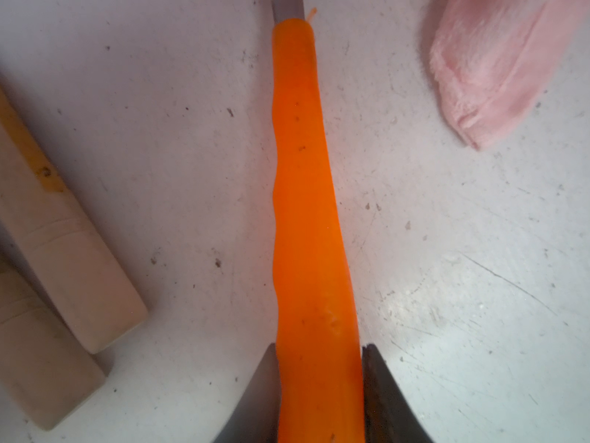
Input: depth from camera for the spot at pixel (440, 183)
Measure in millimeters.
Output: 105
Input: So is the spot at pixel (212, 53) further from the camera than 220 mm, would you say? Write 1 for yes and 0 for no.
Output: 0
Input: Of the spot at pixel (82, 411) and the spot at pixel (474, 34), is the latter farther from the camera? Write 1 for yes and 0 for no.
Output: 0
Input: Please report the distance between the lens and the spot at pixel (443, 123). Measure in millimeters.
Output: 103
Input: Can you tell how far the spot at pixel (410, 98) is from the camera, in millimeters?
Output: 104
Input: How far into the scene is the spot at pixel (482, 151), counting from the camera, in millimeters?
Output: 102
